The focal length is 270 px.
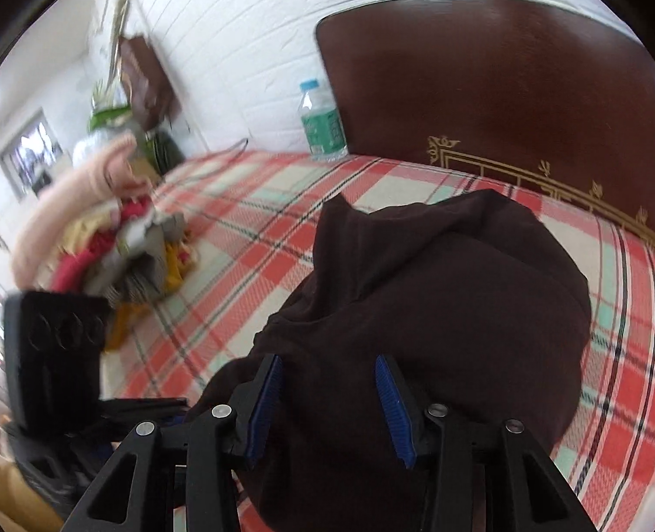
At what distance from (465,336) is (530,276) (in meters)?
0.07

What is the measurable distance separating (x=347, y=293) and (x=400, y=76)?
0.31m

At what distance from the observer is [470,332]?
119 millimetres

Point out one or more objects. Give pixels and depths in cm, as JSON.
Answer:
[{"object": "headboard", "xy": [501, 95], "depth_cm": 20.9}]

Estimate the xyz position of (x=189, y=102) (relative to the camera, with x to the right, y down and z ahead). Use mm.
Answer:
(-443, -544, 670)

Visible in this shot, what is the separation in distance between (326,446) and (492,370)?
0.09 meters

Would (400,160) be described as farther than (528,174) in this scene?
Yes

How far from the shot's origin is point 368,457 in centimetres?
9.3

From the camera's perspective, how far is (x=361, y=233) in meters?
0.17

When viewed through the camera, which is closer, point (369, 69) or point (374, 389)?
point (374, 389)

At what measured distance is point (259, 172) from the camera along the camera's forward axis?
53.5 cm

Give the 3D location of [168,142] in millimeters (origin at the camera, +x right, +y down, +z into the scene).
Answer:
(-705, -569, 955)

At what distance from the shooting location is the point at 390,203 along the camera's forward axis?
12.80 inches

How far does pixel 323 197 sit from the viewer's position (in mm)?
385

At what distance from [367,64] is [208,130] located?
2.049ft

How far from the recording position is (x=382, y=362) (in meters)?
0.11

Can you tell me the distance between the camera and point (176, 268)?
324 millimetres

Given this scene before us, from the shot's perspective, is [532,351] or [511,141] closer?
[532,351]
